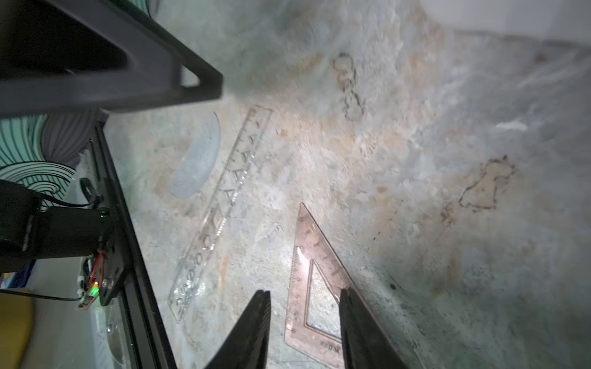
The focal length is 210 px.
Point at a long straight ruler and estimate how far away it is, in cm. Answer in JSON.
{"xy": [191, 265], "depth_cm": 20.3}
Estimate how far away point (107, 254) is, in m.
0.285
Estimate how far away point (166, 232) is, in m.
0.241
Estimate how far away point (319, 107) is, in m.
0.154
